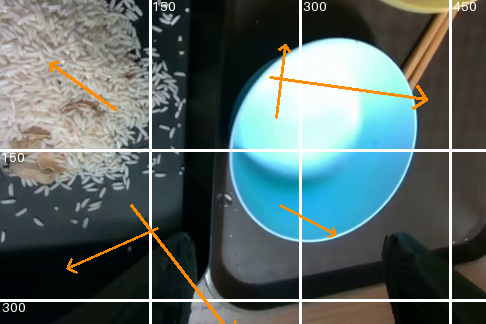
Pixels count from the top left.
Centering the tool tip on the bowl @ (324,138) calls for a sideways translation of 3cm to the right.
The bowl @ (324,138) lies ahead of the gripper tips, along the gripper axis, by 15cm.
